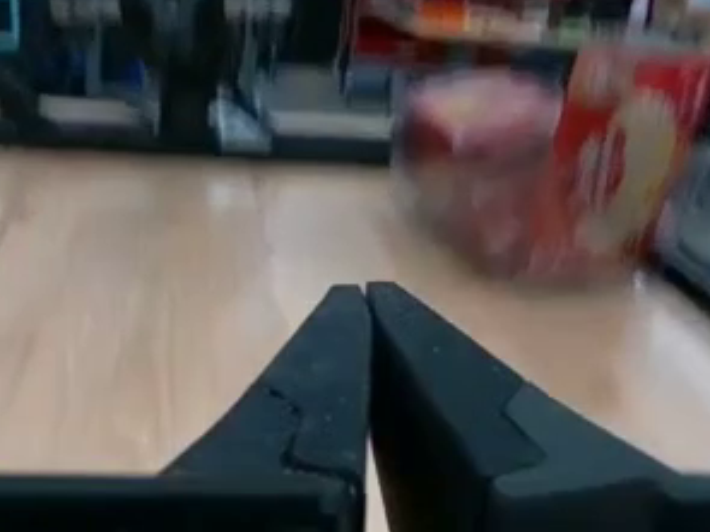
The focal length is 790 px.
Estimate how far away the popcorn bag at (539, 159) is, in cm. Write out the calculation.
Actual size ≈ 20.1 cm
Opposite edges: (395, 146), (677, 173)
Size in the image = √((677 - 395)² + (173 - 146)²) = 283 px
Distance from the camera = focal length · actual size / size in the image = 790 · 20.1 / 283 = 56.1 cm
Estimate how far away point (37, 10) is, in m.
2.601
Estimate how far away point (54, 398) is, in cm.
38.3
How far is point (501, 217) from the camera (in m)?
0.533
